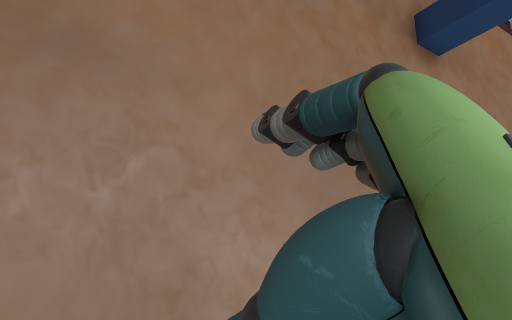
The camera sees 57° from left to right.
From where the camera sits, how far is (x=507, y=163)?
0.307ft

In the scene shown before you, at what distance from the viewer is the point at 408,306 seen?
88 mm

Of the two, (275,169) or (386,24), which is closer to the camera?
(275,169)

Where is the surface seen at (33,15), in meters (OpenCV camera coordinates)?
(-0.229, -0.149, 0.483)

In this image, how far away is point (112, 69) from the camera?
0.52 metres

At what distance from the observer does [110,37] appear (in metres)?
0.53

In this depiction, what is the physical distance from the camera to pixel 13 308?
0.40m

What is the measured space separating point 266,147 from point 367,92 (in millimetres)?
485

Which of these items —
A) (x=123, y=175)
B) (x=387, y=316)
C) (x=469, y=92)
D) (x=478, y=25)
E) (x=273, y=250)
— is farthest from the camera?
(x=469, y=92)

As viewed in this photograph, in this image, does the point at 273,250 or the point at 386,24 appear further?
the point at 386,24

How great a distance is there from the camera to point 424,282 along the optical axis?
0.08 meters

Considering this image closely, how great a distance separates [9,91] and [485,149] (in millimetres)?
454

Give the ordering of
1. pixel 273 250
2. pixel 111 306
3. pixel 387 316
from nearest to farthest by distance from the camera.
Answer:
pixel 387 316 → pixel 111 306 → pixel 273 250

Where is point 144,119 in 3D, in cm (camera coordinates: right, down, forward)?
(-12.4, -4.5, 52.3)

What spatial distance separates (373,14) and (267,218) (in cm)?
48.3

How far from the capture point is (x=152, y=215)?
495 millimetres

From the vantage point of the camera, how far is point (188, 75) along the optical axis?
1.889 ft

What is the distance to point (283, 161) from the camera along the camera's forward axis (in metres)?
0.63

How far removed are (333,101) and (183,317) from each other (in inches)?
15.27

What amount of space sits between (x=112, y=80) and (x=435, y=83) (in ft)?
1.46

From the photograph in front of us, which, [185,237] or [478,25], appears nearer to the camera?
[185,237]

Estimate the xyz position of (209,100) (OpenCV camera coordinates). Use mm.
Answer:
(-58, -74, 583)

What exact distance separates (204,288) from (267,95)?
275mm
